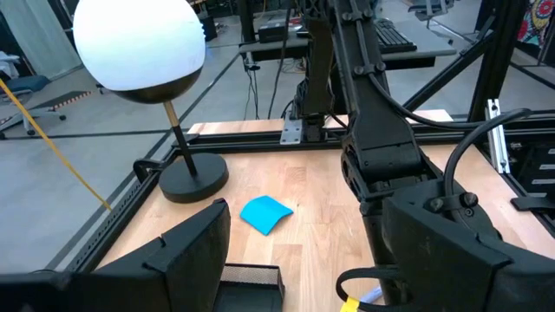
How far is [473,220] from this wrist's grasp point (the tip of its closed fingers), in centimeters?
16.0

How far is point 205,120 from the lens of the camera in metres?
3.012

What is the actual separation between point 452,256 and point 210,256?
0.065 metres

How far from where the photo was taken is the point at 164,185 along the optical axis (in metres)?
0.618

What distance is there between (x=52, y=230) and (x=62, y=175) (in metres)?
0.817

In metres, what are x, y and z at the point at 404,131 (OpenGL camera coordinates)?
(0.129, 0.029, -0.289)

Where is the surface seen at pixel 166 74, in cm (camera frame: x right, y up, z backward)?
(-18.1, 13.6, -44.7)

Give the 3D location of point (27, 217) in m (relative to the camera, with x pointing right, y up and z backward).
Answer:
(-1.898, -0.437, -2.088)

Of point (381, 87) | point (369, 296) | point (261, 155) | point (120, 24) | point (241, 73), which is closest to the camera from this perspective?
point (381, 87)

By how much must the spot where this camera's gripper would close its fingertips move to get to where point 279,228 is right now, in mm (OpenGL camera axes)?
(-11, -107, -399)

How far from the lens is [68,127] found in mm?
3502

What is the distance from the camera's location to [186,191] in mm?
588

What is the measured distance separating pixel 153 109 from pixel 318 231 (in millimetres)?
3666

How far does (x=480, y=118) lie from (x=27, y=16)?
6.399 m

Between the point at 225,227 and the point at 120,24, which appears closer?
the point at 225,227

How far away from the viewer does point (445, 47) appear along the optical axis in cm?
106.9

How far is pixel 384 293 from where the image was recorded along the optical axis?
0.281 metres

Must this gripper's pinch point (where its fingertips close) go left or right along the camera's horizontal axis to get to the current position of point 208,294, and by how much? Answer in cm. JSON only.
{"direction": "left", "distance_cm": 3.1}

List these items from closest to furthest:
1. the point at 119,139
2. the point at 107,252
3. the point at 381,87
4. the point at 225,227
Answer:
1. the point at 225,227
2. the point at 381,87
3. the point at 107,252
4. the point at 119,139

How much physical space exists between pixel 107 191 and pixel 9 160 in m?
1.624

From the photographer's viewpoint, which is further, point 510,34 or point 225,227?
point 510,34

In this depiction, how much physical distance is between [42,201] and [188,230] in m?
2.890

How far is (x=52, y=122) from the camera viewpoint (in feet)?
12.191

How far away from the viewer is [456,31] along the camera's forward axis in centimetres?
412.6

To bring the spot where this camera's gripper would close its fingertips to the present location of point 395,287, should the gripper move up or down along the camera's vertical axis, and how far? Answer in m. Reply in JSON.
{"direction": "down", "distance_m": 0.104}

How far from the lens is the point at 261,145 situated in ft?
2.389
